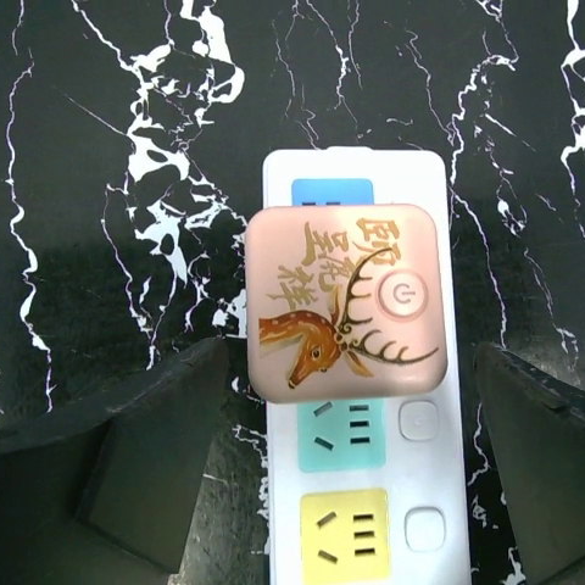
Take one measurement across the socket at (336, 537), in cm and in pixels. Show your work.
Actual span ≈ 3.3 cm
Endpoints: (301, 540), (388, 533)
Span in pixels = sqrt((388 - 301)^2 + (540 - 533)^2) = 87 px
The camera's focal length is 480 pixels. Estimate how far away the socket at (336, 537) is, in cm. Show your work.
Distance = focal length * actual span / span in pixels = 480 * 3.3 / 87 = 18.2 cm
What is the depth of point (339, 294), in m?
0.133
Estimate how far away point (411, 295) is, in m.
0.134
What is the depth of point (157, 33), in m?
0.231
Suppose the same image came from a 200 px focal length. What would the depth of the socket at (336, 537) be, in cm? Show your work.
Distance = focal length * actual span / span in pixels = 200 * 3.3 / 87 = 7.6 cm
